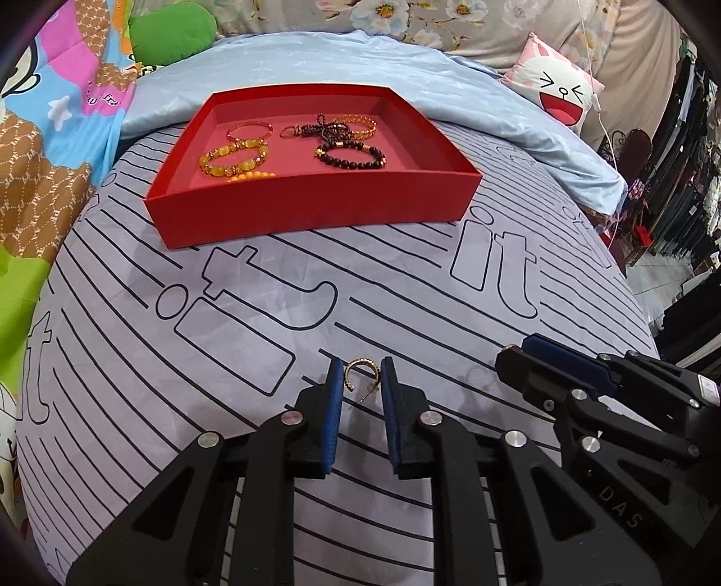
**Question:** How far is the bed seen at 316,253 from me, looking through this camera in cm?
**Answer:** 18.5 centimetres

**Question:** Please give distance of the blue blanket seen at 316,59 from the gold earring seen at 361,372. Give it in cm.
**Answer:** 61.5 centimetres

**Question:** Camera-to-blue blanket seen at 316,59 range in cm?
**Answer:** 42.7 centimetres

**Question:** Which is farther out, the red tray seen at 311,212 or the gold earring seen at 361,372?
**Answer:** The red tray

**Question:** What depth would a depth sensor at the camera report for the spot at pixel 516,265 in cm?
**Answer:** 21.0 centimetres

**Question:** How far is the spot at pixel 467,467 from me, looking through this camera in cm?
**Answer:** 5.6 centimetres

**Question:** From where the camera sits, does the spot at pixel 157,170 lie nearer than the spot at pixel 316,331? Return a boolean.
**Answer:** False

